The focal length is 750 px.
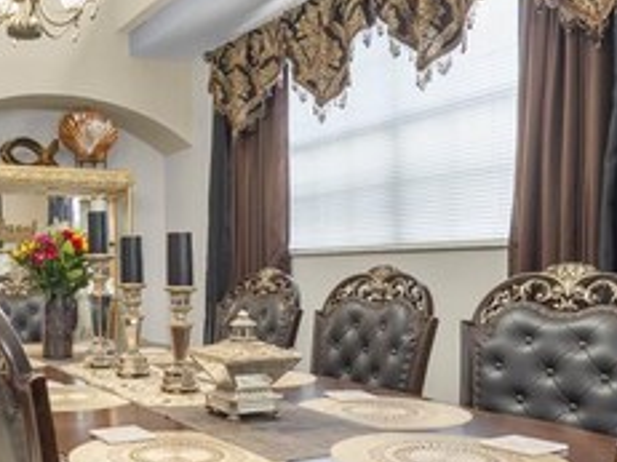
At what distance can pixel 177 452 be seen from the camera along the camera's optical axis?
1440 mm

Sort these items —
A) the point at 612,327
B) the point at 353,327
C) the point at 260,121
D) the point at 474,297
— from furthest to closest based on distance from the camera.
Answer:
1. the point at 260,121
2. the point at 474,297
3. the point at 353,327
4. the point at 612,327

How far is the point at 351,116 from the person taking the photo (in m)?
4.17

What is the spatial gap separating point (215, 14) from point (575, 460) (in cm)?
350

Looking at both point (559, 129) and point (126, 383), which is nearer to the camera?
point (126, 383)

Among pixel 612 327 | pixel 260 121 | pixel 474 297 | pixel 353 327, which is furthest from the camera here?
pixel 260 121

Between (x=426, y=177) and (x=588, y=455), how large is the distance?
222 cm

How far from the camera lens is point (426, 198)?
3716 mm

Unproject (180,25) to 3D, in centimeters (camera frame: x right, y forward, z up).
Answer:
(-80, 459, 124)

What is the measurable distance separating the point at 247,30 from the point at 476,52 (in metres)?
1.70

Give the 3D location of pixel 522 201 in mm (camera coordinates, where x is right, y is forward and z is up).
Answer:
(741, 3051, 96)

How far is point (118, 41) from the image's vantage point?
496 centimetres

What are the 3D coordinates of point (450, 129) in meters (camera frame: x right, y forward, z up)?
(0.58, 3.62, 0.44)

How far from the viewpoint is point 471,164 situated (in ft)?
11.5

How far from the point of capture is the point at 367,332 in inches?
106

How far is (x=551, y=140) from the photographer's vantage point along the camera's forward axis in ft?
9.75

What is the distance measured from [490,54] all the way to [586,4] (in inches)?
24.9

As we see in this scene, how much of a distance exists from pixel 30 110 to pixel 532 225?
360 cm

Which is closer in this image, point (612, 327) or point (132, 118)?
point (612, 327)

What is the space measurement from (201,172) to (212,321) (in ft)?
3.54

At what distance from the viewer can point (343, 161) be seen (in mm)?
4209

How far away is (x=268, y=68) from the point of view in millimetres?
4511

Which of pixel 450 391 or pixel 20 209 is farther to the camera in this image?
pixel 20 209
